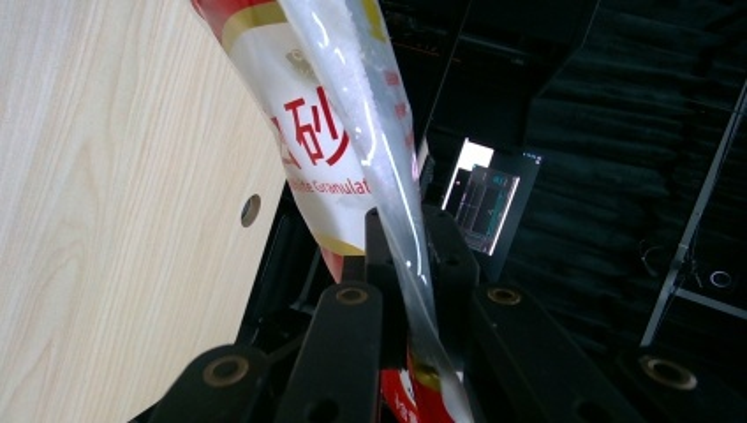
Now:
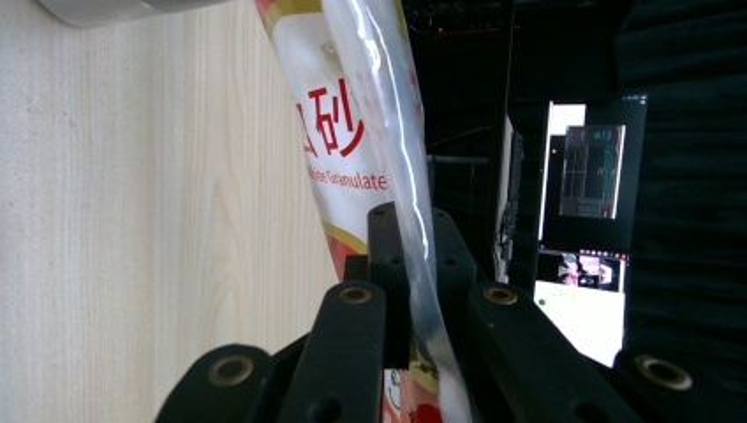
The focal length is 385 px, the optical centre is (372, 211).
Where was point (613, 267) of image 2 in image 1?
hidden
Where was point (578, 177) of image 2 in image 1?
[472, 211]
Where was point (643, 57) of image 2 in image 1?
[549, 123]
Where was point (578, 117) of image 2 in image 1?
[485, 158]
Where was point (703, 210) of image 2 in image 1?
[559, 264]
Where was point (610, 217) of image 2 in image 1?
[488, 253]
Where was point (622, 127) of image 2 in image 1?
[517, 178]
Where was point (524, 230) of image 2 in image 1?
hidden
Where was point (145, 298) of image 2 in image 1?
out of view
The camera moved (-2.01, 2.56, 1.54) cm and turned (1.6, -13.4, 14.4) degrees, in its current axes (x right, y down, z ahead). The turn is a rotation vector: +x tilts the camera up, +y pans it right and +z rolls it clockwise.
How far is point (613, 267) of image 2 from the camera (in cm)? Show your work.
Match in image 1: hidden, so can't triangulate
Estimated depth ~ 151.0 cm
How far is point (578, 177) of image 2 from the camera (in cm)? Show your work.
Match in image 1: (472, 211)
Lens distortion: small
With the camera's turn undone = (472, 211) rotated by (-1.6, 13.4, -14.4) degrees = (573, 183)
Shift in y = 183 - 177 = 6 px, too small to triangulate
Estimated depth ~ 146.2 cm
